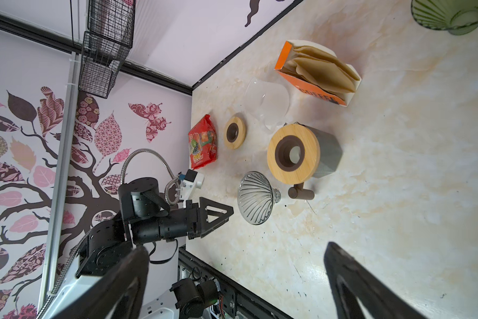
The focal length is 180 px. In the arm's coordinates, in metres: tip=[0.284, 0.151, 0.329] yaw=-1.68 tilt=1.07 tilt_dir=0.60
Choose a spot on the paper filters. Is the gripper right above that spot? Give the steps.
Paper filters: pixel (319, 69)
Going straight down, the gripper lands at: (382, 218)
Gap right in the image ~ -0.037 m
Gap up in the image ~ 0.253 m
Image right, in the arm's axes = (cos(yaw), sin(yaw)) = (cos(-1.68), sin(-1.68)) = (-0.109, -0.994)
Image up, in the arm's axes = (-sin(yaw), cos(yaw)) = (0.994, -0.109)
Move = gap right * image right + gap up * image up = -0.037 * (-0.109, -0.994) + 0.253 * (0.994, -0.109) = (0.256, 0.009) m
Target = tip + move = (0.284, 0.151) + (0.256, 0.009) = (0.540, 0.160) m
Distance to move = sqrt(0.256**2 + 0.009**2) = 0.256 m
Lined up (within 0.02 m)? 0.256 >= 0.02, so no
